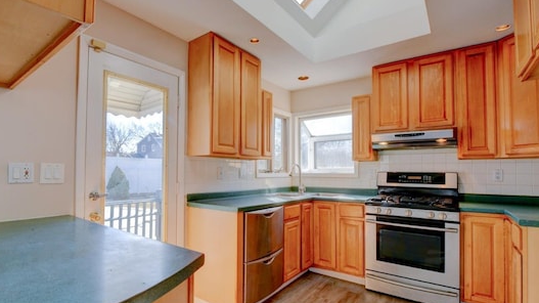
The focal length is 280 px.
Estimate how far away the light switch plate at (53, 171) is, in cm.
169.3
